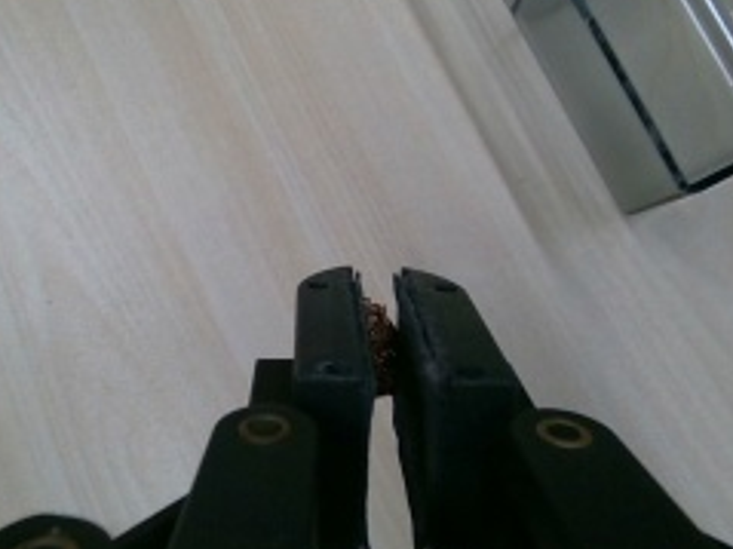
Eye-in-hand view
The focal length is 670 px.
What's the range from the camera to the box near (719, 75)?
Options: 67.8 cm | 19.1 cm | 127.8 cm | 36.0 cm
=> 19.1 cm
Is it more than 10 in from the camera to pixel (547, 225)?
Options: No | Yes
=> No
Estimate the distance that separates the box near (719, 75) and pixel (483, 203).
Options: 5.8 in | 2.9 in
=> 2.9 in
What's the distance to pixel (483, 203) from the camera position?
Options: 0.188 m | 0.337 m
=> 0.188 m
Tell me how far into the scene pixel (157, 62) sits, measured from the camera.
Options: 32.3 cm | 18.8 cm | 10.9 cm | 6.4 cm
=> 18.8 cm
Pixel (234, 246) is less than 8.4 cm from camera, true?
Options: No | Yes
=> No
